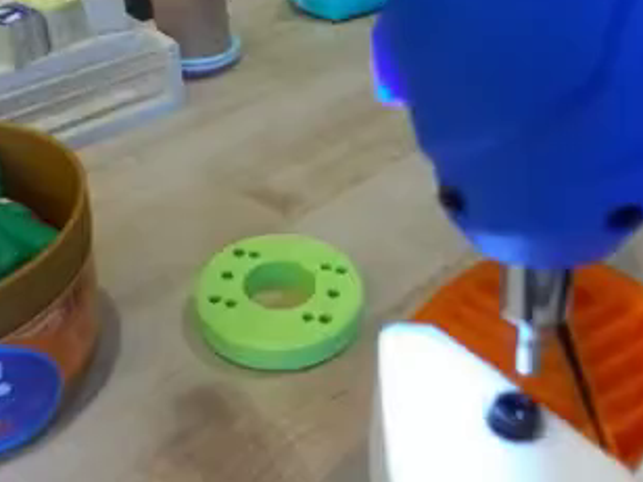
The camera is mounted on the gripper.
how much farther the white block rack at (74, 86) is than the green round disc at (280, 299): 125 millimeters.
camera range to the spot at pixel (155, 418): 353 millimeters.
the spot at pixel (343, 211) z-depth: 481 millimeters.
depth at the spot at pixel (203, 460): 337 millimeters.
